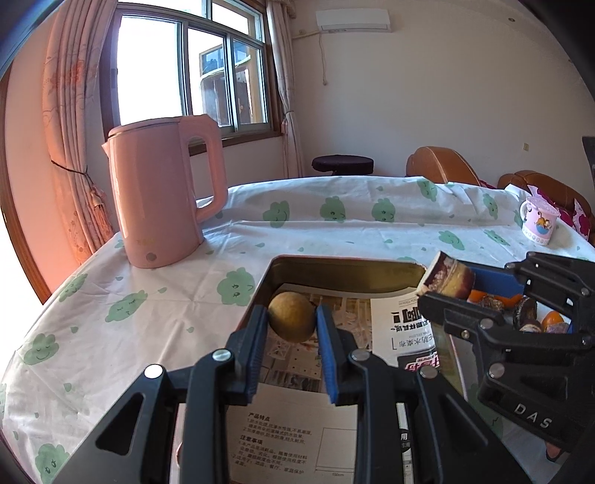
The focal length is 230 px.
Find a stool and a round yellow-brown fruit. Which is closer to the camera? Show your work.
Stool: pixel (337, 164), depth ≈ 186.0 cm
Round yellow-brown fruit: pixel (292, 318), depth ≈ 11.1 cm
Depths: 11.1 < 186.0
Answer: round yellow-brown fruit
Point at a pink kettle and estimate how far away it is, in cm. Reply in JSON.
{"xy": [160, 219], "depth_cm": 28.1}
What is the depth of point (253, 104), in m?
1.813
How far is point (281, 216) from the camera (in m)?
0.380
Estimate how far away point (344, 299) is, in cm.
22.1
